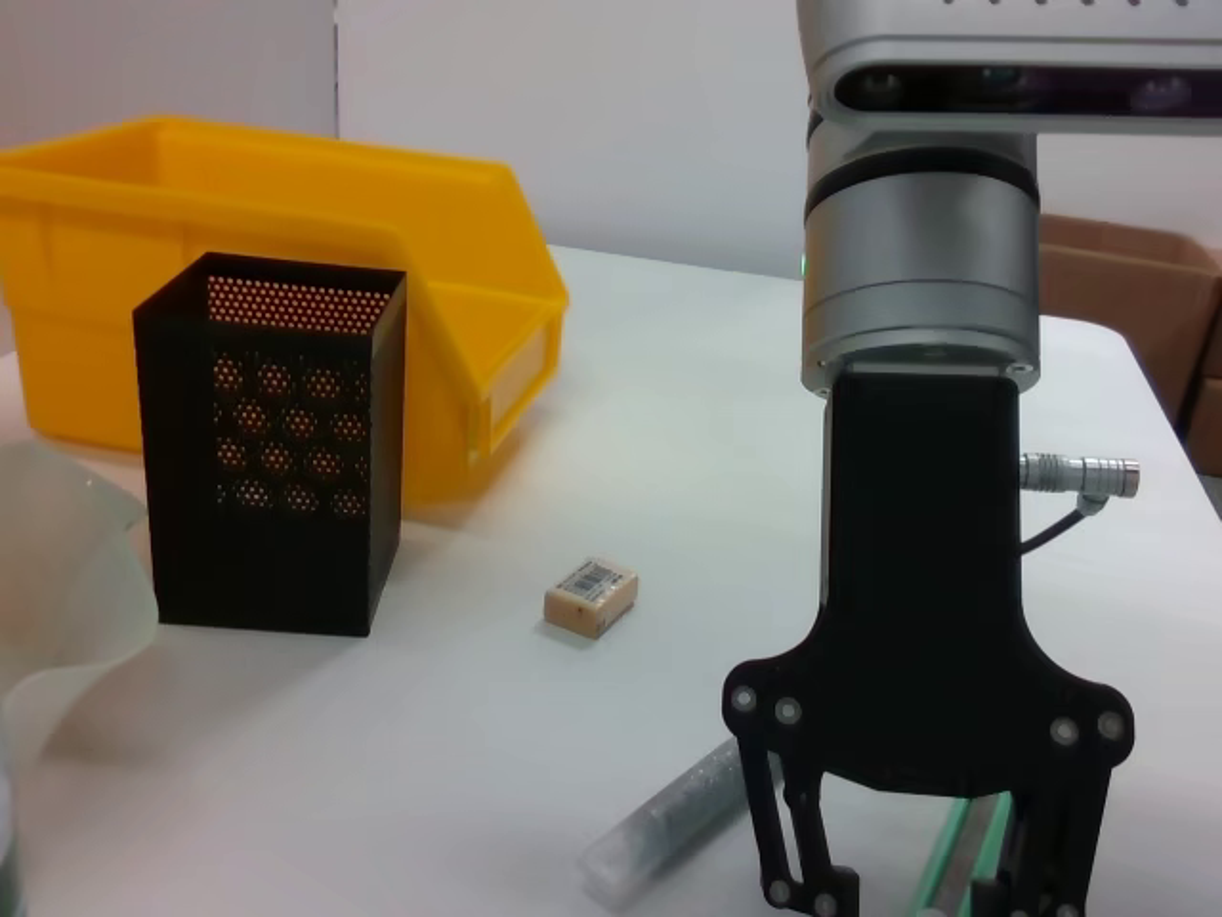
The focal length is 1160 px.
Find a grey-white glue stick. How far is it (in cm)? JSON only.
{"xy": [661, 822], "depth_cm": 31.1}
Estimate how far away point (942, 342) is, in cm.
24.6
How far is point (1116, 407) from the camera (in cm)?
67.0
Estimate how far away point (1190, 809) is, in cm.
35.3
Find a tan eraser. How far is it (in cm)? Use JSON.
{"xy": [587, 597], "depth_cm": 41.0}
